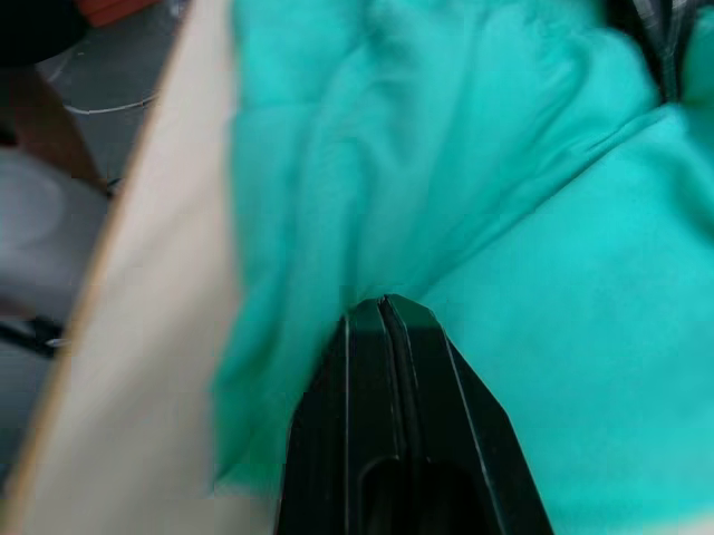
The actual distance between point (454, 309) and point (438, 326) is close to 19 millimeters.
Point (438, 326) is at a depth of 77 millimeters.
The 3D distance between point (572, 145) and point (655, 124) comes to 26 millimeters.
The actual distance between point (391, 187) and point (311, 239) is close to 22 millimeters.
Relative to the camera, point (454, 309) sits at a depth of 95 millimeters.
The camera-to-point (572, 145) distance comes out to 116 millimeters.
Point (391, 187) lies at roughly 100 millimeters from the camera.
